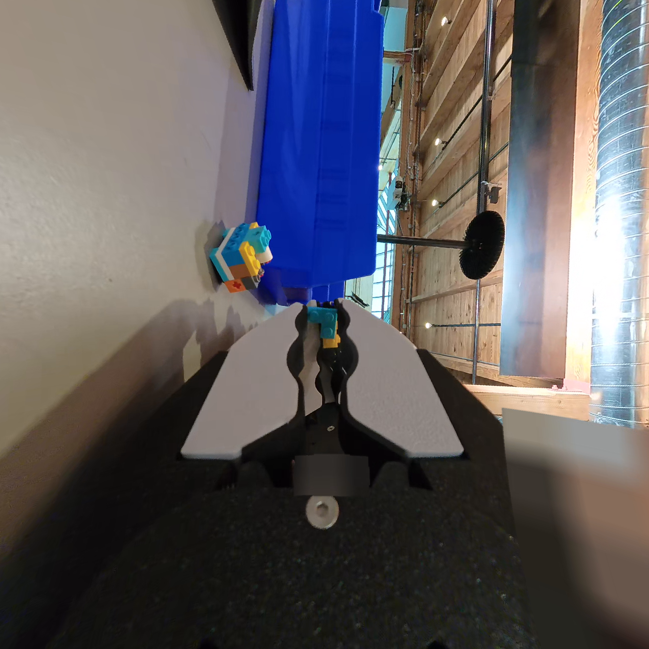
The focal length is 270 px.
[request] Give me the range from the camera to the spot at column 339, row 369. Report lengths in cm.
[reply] It's about 18.2 centimeters away.
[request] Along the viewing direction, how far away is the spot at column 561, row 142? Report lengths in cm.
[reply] Around 217.1 centimeters.
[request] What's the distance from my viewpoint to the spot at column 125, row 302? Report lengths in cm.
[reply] 7.8 centimeters.
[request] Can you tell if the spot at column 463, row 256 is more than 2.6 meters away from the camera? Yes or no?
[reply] No.
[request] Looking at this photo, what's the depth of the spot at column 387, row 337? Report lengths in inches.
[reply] Roughly 4.0 inches from the viewpoint.
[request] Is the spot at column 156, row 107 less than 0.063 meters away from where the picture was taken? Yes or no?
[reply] No.
